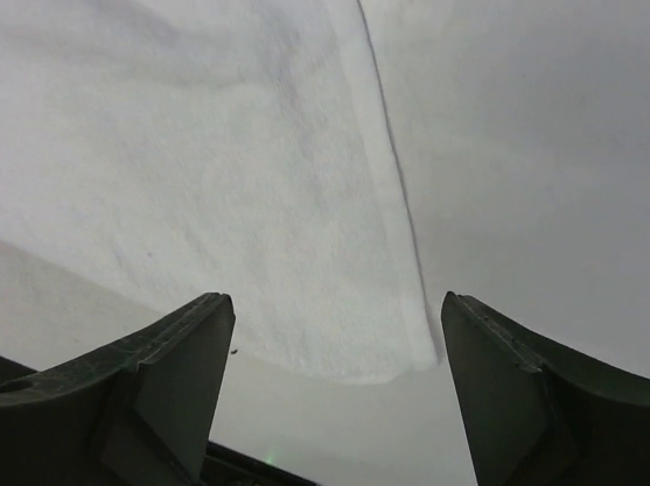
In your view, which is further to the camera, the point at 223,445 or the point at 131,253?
the point at 223,445

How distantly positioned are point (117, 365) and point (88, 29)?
0.260 metres

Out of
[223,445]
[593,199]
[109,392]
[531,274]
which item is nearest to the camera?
[109,392]

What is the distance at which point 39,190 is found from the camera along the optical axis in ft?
1.097

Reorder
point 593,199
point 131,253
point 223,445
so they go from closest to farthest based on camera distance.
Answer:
point 593,199
point 131,253
point 223,445

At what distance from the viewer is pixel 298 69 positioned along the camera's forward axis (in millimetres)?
254

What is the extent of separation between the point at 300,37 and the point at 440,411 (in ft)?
0.882

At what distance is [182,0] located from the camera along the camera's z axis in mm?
252

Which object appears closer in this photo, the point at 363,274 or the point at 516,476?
the point at 516,476

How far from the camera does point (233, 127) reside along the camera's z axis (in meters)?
0.278

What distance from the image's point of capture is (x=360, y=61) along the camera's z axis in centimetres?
24.4

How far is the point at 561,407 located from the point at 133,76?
0.288 m

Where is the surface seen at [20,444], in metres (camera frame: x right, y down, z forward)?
(-0.035, 0.023, 0.054)

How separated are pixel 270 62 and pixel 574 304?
9.04 inches

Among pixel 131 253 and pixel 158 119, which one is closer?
pixel 158 119

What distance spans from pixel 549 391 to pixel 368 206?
0.687 ft

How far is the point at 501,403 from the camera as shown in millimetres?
97

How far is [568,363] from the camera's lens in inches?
3.33

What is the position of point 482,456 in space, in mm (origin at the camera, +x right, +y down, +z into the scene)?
(39, 52, 111)

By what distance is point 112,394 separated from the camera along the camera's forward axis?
7.5 cm

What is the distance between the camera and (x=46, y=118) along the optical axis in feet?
1.004

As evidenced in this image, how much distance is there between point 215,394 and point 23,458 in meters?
0.083

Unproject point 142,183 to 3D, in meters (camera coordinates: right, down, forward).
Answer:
(-0.122, -0.040, 0.311)
